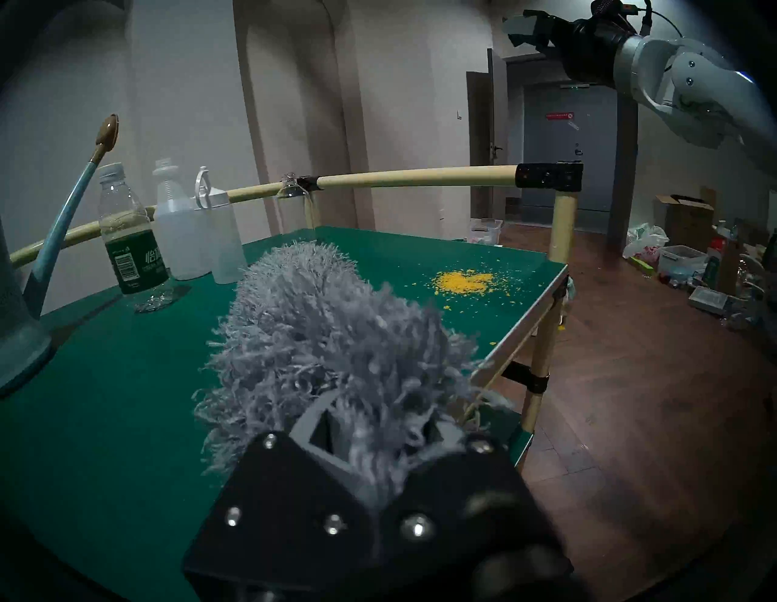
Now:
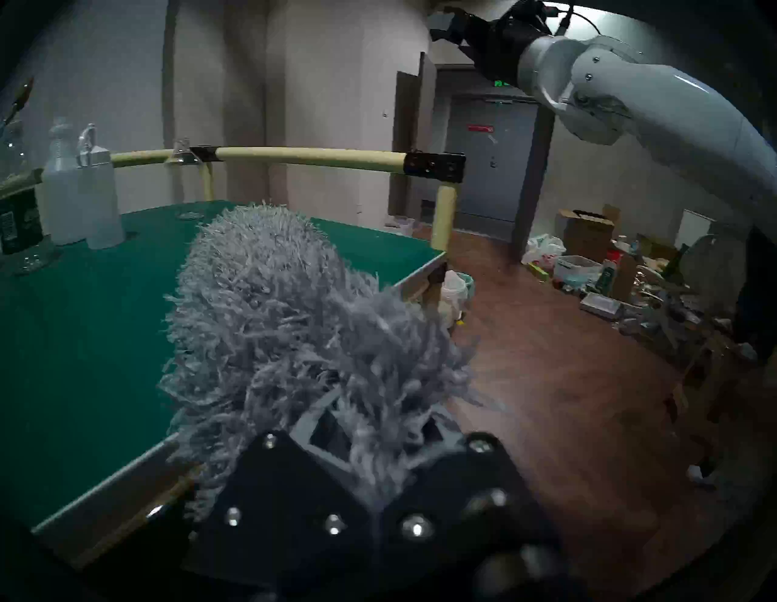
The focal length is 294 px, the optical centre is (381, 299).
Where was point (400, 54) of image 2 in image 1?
[467, 54]
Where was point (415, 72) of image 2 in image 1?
[485, 69]
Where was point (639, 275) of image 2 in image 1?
[741, 263]
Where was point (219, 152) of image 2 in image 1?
[320, 181]
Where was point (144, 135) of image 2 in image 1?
[240, 169]
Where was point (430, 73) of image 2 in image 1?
[500, 68]
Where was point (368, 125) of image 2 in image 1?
[443, 130]
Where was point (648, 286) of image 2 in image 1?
[750, 275]
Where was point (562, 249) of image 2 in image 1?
[665, 239]
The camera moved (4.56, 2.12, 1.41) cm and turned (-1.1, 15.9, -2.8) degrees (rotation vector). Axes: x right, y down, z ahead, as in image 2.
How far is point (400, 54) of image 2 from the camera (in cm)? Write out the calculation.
Match in image 1: (467, 54)
Lens distortion: too large to triangulate
Depth by eye ≈ 297.4 cm
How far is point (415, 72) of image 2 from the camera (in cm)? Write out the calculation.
Match in image 1: (485, 69)
Lens distortion: too large to triangulate
Depth by eye ≈ 337.4 cm
